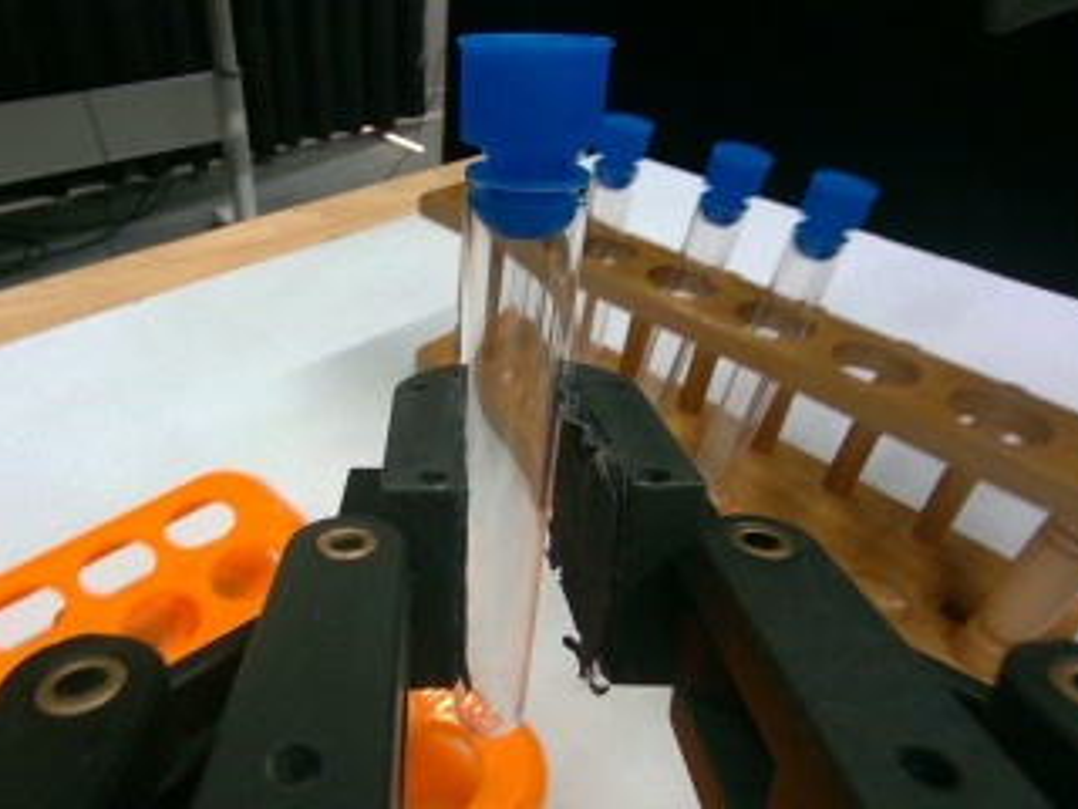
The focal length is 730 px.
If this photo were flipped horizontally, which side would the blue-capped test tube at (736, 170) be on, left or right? left
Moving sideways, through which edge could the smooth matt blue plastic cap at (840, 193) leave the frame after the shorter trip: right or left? right
